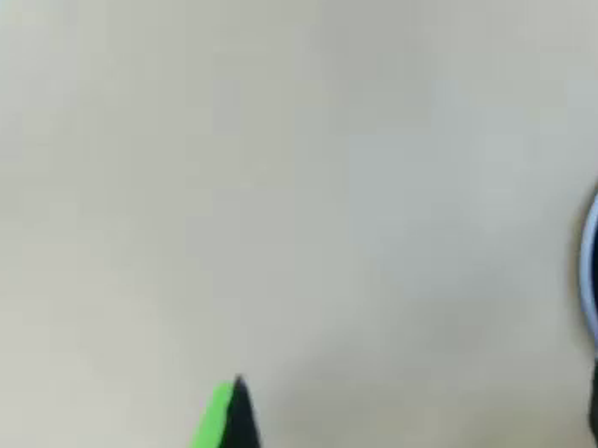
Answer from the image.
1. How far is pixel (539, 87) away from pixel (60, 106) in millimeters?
About 230 mm
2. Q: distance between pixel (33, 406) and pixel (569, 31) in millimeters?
About 306 mm
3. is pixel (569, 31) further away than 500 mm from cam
No
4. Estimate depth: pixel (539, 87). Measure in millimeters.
About 229 mm
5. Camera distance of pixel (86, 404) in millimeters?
About 278 mm
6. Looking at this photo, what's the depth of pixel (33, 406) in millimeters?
About 288 mm
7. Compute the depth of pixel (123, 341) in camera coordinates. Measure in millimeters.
About 275 mm
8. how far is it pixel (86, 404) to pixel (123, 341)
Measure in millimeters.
About 40 mm
